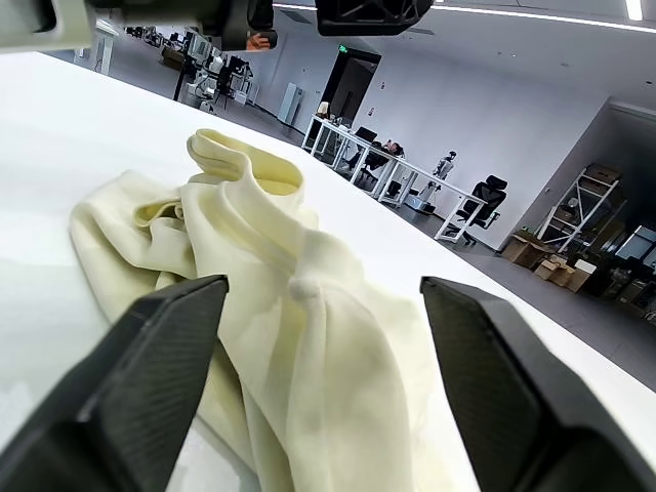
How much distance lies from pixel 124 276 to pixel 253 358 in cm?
8.2

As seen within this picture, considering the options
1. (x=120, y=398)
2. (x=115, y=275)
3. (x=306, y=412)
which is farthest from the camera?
(x=115, y=275)

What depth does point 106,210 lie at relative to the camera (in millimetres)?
172

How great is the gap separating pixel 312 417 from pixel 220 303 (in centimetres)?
4.4

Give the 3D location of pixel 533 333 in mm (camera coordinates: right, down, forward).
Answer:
(42, 14, 64)

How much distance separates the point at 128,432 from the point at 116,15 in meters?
0.172

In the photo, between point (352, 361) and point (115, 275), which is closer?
point (352, 361)

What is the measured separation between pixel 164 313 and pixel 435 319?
0.074m

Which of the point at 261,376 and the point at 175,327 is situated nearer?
the point at 175,327

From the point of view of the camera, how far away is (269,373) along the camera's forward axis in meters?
0.110

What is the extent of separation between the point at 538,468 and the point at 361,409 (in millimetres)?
52

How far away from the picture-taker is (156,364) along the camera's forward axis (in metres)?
0.061

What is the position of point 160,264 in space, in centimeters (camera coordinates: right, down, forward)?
(-8.1, 0.1, 15.1)

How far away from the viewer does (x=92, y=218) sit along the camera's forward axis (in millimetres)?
169

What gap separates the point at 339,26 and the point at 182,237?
0.124 metres

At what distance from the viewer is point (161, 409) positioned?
0.063m

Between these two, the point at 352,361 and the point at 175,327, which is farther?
the point at 352,361

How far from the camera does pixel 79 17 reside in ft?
0.364

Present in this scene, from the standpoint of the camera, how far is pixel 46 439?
42 mm

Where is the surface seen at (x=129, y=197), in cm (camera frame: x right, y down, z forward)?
(-12.4, -4.1, 19.6)

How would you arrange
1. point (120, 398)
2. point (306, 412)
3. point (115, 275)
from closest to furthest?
point (120, 398) < point (306, 412) < point (115, 275)

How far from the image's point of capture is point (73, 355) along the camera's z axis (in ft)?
0.346

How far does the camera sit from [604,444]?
4.4 centimetres
